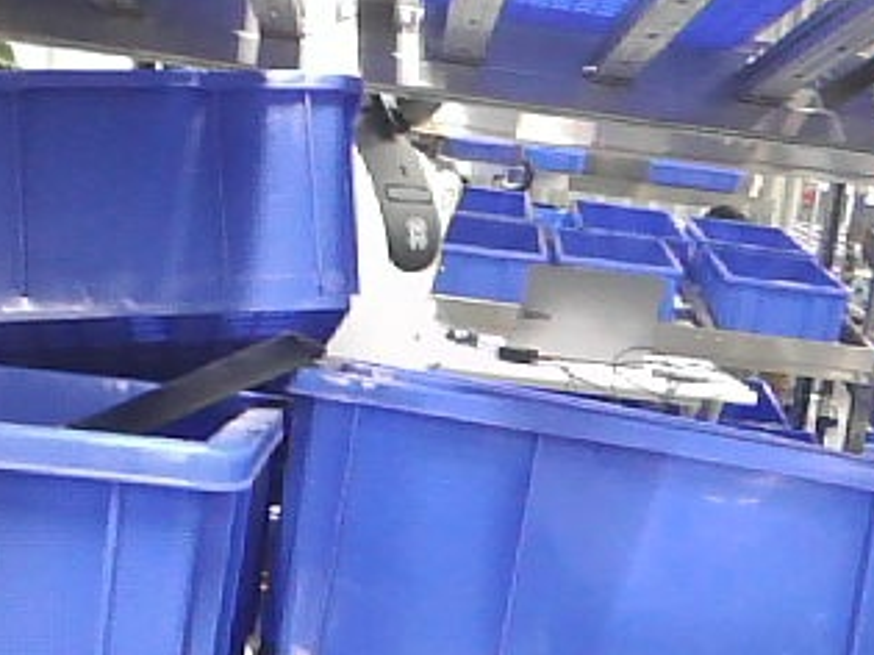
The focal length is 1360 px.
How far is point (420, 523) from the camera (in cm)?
75.1
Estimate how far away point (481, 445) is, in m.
0.75
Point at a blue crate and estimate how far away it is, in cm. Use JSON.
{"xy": [481, 534], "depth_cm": 75.2}
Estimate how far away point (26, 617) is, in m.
0.49
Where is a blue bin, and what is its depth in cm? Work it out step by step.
Position in the image: (178, 198)
Edge pixels: (100, 318), (104, 74)
Size in pixels = √((104 - 100)² + (318 - 74)²) = 244 px
Real size ≈ 17.5 cm
Depth = focal length × real size / size in pixels = 1360 × 17.5 / 244 = 97.5 cm
